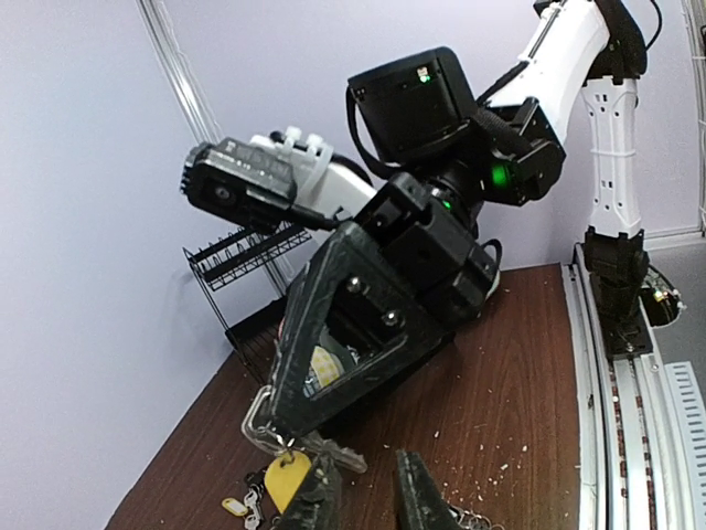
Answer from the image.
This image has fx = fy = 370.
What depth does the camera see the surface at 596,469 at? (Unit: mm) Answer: approx. 312mm
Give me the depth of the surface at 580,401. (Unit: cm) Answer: approx. 39.4cm
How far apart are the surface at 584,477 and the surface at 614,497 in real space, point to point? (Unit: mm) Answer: approx. 44mm
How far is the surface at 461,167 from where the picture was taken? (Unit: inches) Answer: approx. 8.9in
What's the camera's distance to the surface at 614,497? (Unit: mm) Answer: approx. 275mm
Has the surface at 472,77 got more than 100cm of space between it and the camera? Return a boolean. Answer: false
